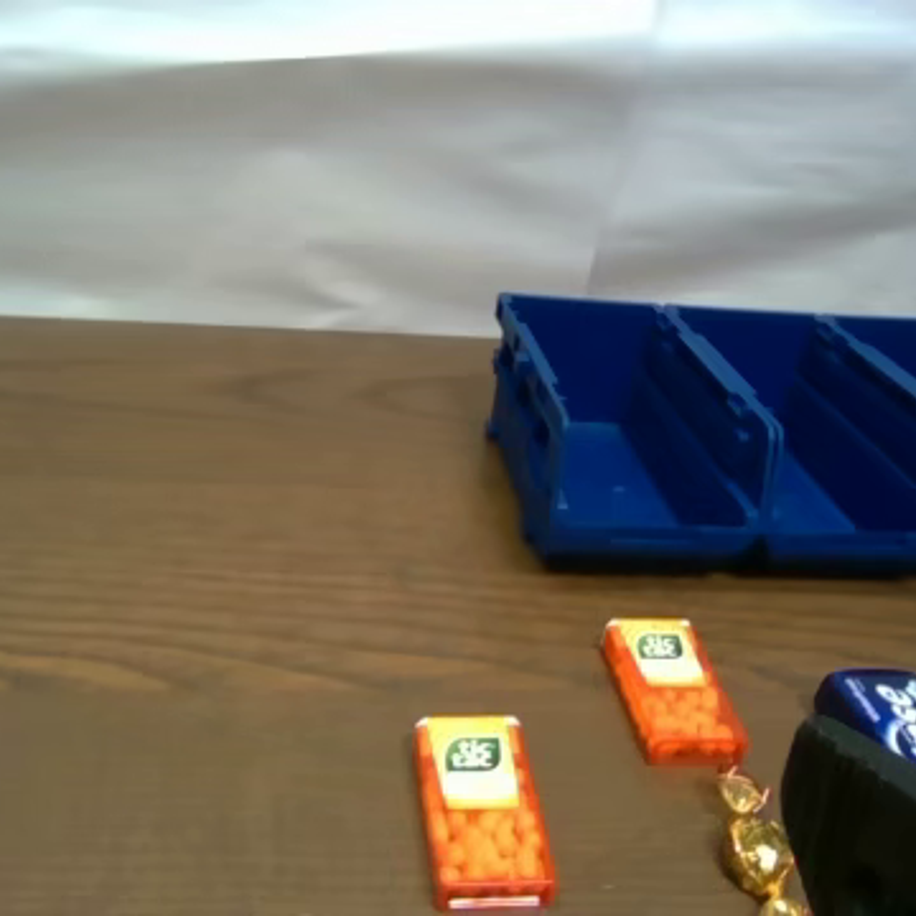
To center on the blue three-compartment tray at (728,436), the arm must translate right.
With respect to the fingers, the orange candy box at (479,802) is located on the right.
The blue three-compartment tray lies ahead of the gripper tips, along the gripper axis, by 298 mm.
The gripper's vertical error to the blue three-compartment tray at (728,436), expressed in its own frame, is 92 mm down.
